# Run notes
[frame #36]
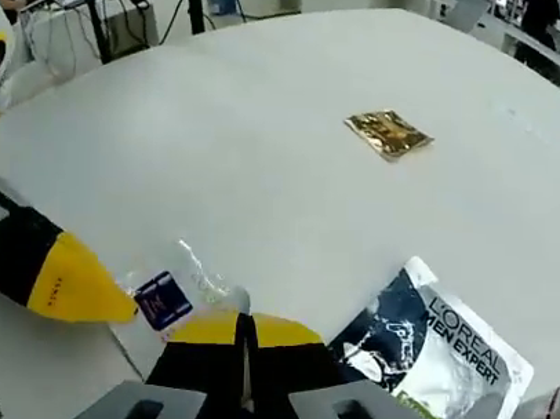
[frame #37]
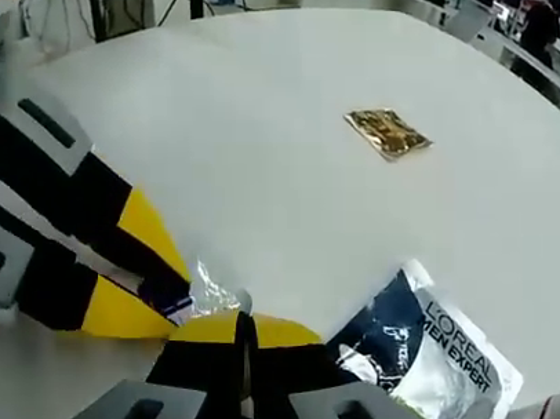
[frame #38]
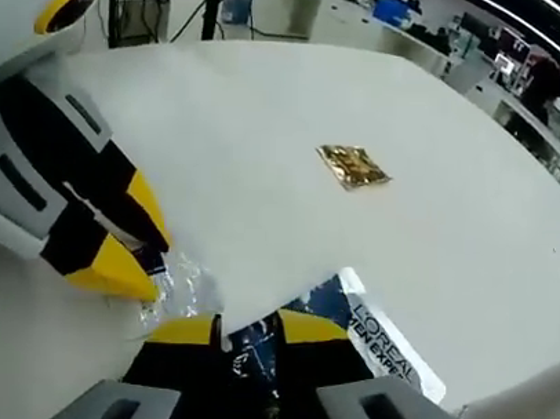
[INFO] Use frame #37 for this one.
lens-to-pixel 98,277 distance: 7.9 cm
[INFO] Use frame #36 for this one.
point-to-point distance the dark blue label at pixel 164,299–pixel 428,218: 17.2 cm
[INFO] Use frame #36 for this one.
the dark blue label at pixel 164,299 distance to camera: 13.9 cm
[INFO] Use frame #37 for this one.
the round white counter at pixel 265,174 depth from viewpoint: 18.9 cm
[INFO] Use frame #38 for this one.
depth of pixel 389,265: 21.4 cm
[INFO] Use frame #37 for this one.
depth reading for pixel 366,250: 16.1 cm
